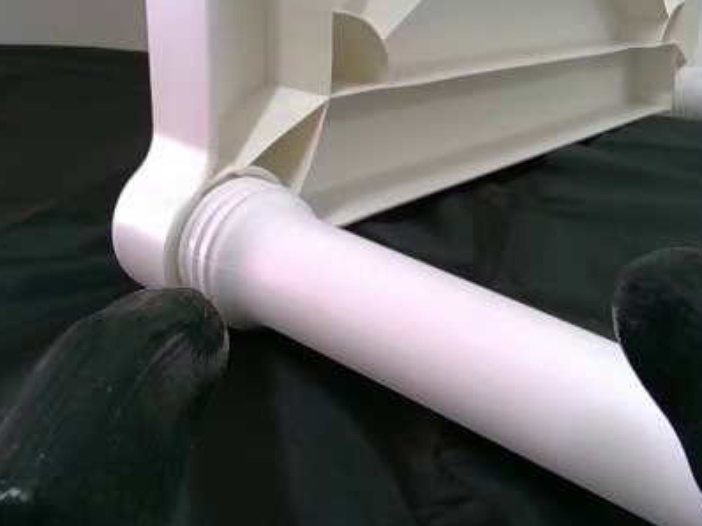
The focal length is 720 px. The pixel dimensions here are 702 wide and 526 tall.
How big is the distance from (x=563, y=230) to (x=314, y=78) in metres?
0.148

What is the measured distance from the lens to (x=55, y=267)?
0.261 meters

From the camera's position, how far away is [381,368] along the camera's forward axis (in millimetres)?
183

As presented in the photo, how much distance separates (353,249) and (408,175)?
0.419ft

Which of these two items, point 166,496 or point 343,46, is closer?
point 166,496

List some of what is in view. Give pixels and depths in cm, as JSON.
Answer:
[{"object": "ribbed socket", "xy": [210, 242], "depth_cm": 21.8}]

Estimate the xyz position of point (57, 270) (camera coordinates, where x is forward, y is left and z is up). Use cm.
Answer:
(25.9, 10.6, -0.3)

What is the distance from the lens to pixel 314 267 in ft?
0.652

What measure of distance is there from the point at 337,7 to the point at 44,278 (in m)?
0.144

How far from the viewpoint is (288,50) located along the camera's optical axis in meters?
0.249

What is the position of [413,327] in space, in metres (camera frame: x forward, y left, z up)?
(0.177, -0.016, -0.016)

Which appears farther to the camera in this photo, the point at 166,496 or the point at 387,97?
the point at 387,97

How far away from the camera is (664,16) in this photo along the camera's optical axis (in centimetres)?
50.6

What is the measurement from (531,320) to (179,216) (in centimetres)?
11.6

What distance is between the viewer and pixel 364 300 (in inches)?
7.34

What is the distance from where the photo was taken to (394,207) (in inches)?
12.95

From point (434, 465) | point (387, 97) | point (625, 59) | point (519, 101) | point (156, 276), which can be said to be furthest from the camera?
point (625, 59)

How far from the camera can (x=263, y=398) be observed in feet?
0.664
